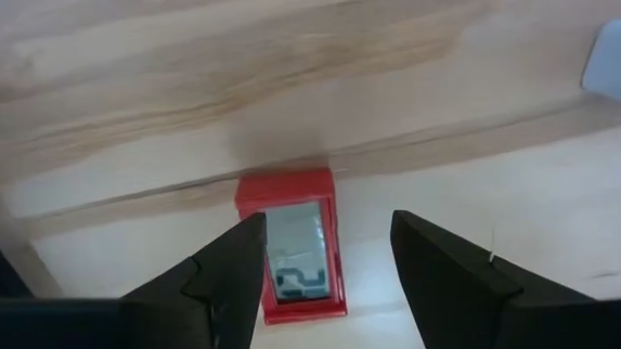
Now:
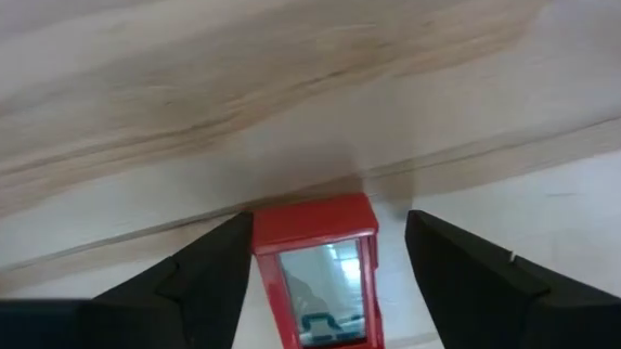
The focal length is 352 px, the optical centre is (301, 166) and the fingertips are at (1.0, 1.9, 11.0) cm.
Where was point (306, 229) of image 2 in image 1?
[280, 192]
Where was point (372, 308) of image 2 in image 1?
[334, 265]
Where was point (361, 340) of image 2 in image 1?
[325, 293]
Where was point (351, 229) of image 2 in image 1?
[316, 194]
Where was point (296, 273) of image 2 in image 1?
[269, 226]
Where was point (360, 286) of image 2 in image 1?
[323, 245]
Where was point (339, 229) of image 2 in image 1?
[307, 194]
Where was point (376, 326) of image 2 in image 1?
[338, 283]
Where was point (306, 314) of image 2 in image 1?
[279, 269]
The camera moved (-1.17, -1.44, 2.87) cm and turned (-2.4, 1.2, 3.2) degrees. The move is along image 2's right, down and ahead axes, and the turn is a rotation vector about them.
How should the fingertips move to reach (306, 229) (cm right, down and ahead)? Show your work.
In image 1: (280, 192)
Lens distortion: small
With the camera's turn undone = (280, 192) rotated by (2.4, -1.2, -3.2) degrees = (274, 179)
Shift in y = 179 - 229 = -50 px
Pixels from centre = 179 - 166 = 13 px
Depth = (focal length * move down - pixels from centre * move ahead) / shift = (352 * (-1.44) - 13 * 2.87) / (-50) = (-506.88 - 37.31) / (-50) = -544.19 / (-50) = 10.9 cm
Right of the camera = (x - centre x) * depth / focal length = (306 - 301) * 10.9 / 352 = 0.2 cm
Down from the camera = (y - centre y) * depth / focal length = (229 - 166) * 10.9 / 352 = 2.0 cm
Offset = (right, down, depth) - fingertips = (0.2, 2.0, 10.9) - (1.0, 1.9, 11.0) = (-0.8, 0.1, -0.1) cm
Would closing now pinch that exact spot? yes
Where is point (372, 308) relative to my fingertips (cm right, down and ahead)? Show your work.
In image 1: (334, 265)
Lens distortion: small
With the camera's turn undone = (334, 265) rotated by (2.4, -1.2, -3.2) degrees = (331, 247)
Shift in y = 247 - 308 = -61 px
Pixels from centre = 247 - 166 = 81 px
Depth = (focal length * move down - pixels from centre * move ahead) / shift = (352 * (-1.44) - 81 * 2.87) / (-61) = (-506.88 - 232.47) / (-61) = -739.35 / (-61) = 12.1 cm
Right of the camera = (x - centre x) * depth / focal length = (372 - 301) * 12.1 / 352 = 2.4 cm
Down from the camera = (y - centre y) * depth / focal length = (308 - 166) * 12.1 / 352 = 4.9 cm
Offset = (right, down, depth) - fingertips = (2.4, 4.9, 12.1) - (1.0, 1.9, 11.0) = (1.4, 3.0, 1.1) cm
Would closing now pinch that exact spot? no
